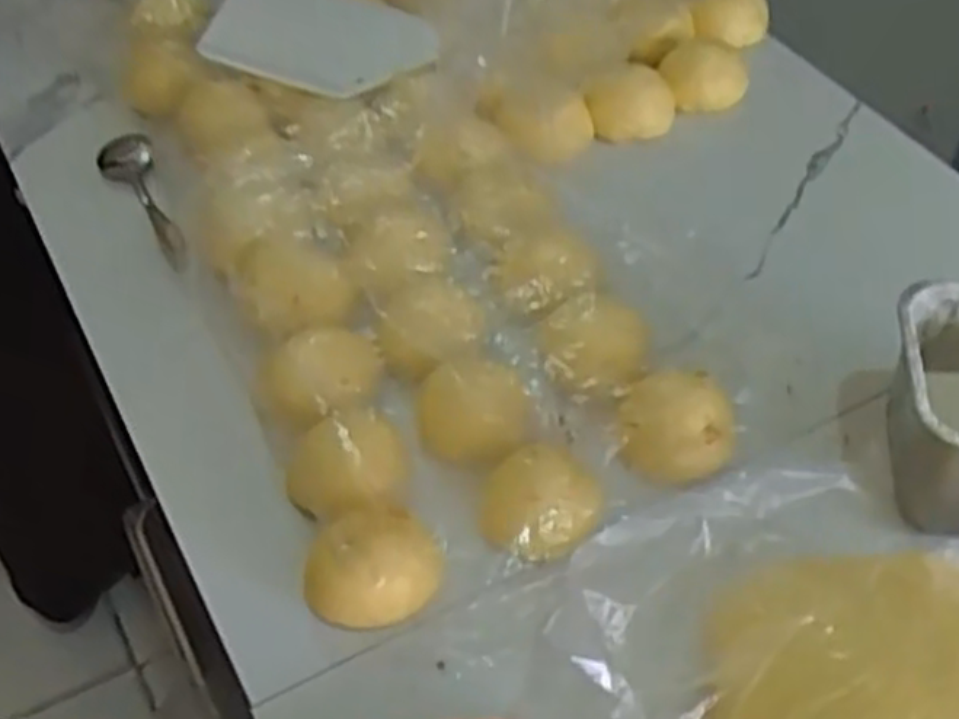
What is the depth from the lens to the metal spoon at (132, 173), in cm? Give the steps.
Edge pixels: (128, 133), (175, 270)
Real size across the line of sight ≈ 10.1 cm
Size in pixels = sqrt((175 - 128)^2 + (270 - 133)^2) = 145 px
Focal length ≈ 1040 px
Depth = focal length * real size / size in pixels = 1040 * 10.1 / 145 = 72.4 cm
